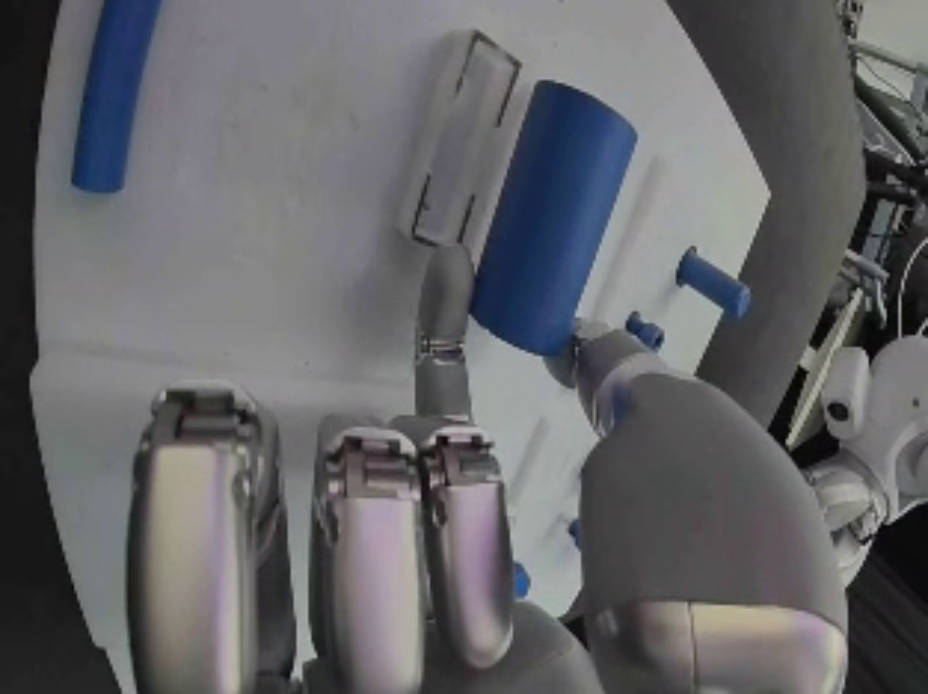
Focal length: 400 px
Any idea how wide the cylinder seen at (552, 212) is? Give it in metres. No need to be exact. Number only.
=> 0.03
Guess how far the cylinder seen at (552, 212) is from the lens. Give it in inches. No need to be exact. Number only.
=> 4
